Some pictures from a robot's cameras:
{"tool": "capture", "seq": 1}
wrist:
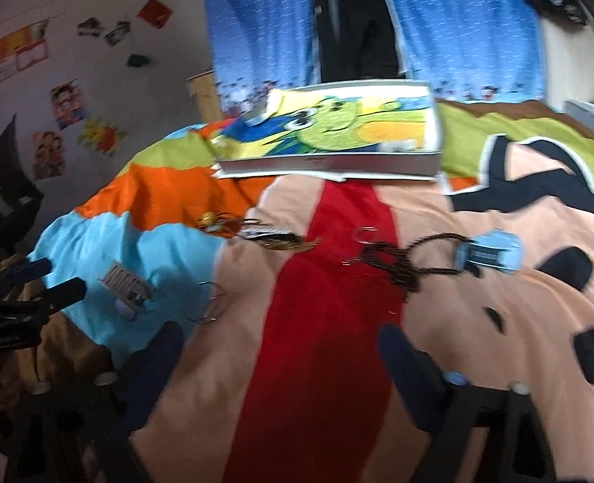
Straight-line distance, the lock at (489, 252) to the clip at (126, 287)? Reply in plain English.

Close to 0.365 meters.

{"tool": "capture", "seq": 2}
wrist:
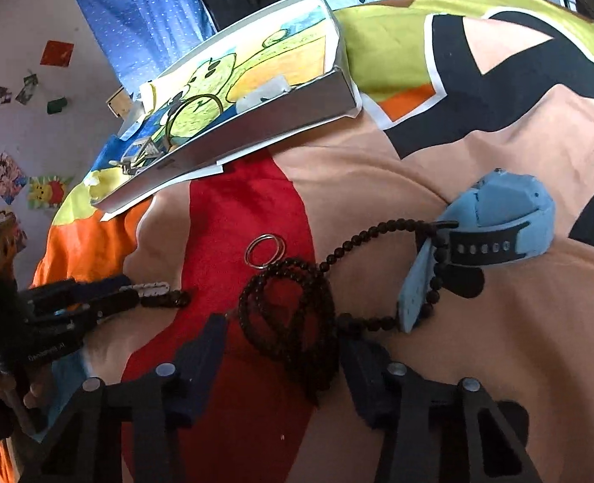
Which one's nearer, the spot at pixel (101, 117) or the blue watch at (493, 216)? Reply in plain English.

The blue watch at (493, 216), it seems.

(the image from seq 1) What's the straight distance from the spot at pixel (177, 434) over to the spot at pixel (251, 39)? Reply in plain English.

1.479 meters

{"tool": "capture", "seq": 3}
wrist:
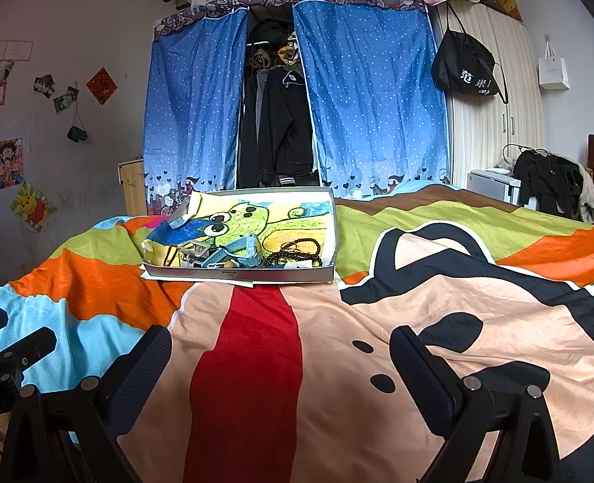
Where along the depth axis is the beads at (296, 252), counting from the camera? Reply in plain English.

Its depth is about 0.445 meters.

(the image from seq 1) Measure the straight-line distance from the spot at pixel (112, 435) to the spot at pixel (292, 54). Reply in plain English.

Approximately 1.330 meters.

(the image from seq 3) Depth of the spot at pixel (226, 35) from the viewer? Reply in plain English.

It's about 1.008 meters away.

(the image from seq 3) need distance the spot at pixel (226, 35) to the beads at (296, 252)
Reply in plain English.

Roughly 1.283 meters in a straight line.

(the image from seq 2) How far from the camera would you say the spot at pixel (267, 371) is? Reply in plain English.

That's 0.114 meters.

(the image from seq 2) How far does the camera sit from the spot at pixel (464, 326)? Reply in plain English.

About 0.087 meters from the camera.

